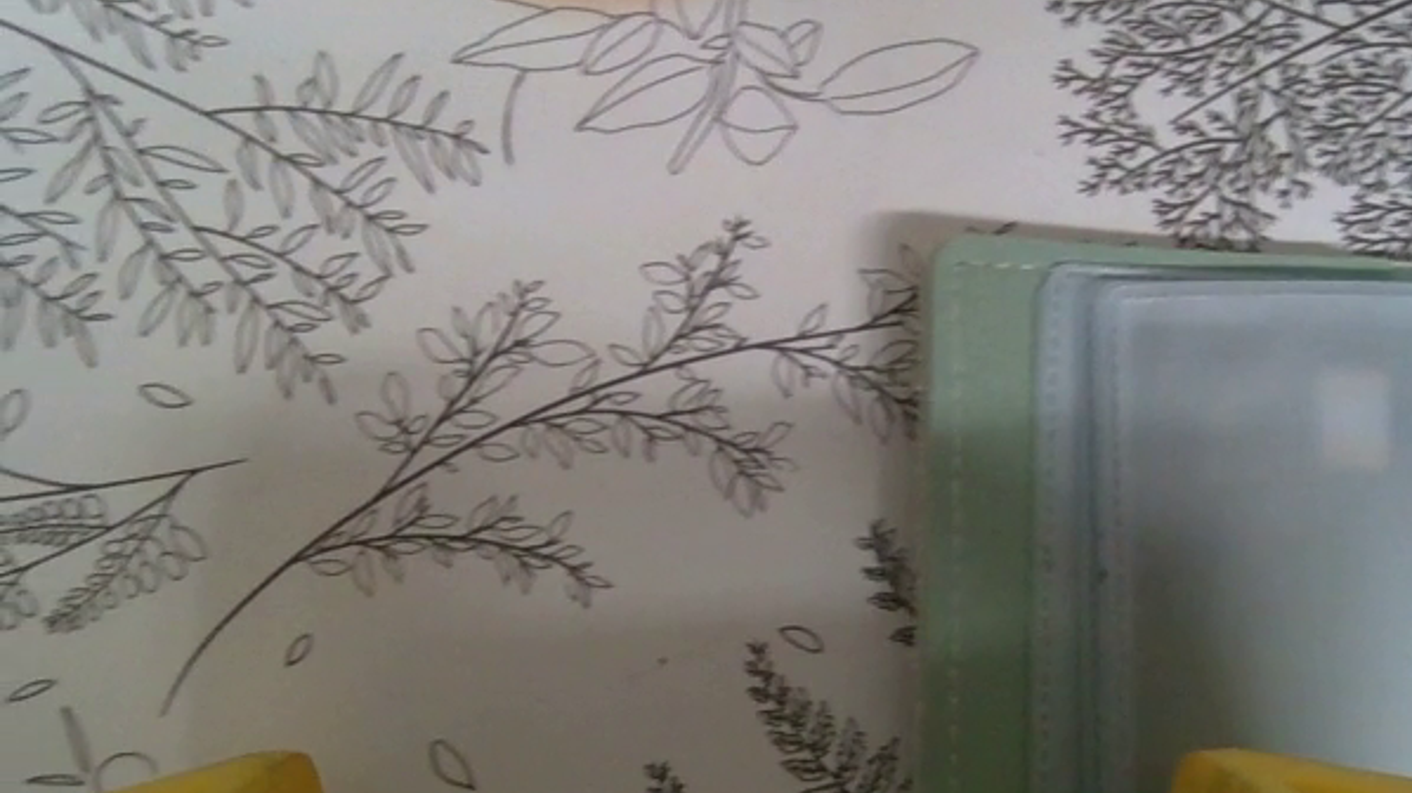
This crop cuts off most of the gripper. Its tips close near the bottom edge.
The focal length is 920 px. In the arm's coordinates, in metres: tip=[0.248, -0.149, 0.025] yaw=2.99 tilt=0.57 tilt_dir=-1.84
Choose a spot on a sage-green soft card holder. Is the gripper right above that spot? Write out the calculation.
Sage-green soft card holder: at (1219, 473)
Spot straight below the gripper: (772, 760)
Error right in the picture ≈ 0.058 m
Error up in the picture ≈ 0.033 m
Picture right, in the arm's axes = (cos(yaw), sin(yaw)) = (cos(2.99), sin(2.99)) = (-0.989, 0.151)
Picture up, in the arm's axes = (-sin(yaw), cos(yaw)) = (-0.151, -0.989)
Move = error right × picture right + error up × picture up = 0.058 × (-0.989, 0.151) + 0.033 × (-0.151, -0.989) = (-0.062, -0.024) m
Goal = tip + move = (0.248, -0.149) + (-0.062, -0.024) = (0.186, -0.173) m
Length of the move = √((-0.062)² + (-0.024)²) = 0.066 m
Lined up (within 0.02 m)? 0.066 ≥ 0.02, so no
